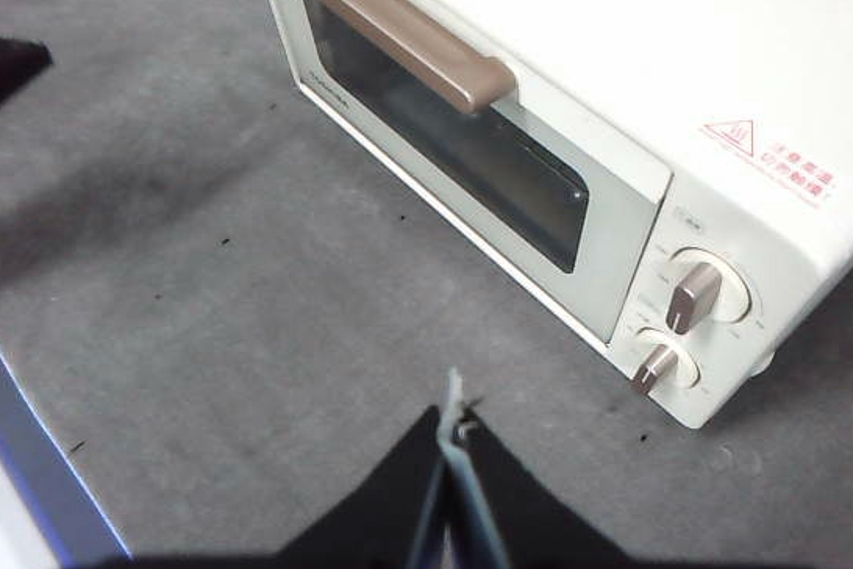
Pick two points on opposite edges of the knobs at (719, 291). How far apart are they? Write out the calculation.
Physical size ~ 2.7 cm
Opposite edges: (674, 291), (747, 291)
Apparent size = 747 - 674 = 73 px
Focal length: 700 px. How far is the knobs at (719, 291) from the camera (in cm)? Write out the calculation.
Distance from the camera = focal length * physical size / apparent size = 700 * 2.7 / 73 = 25.9 cm
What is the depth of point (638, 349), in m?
0.364
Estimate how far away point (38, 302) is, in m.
0.464
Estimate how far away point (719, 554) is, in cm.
38.2
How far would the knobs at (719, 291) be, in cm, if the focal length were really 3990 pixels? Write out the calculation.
Distance from the camera = focal length * physical size / apparent size = 3990 * 2.7 / 73 = 147.6 cm
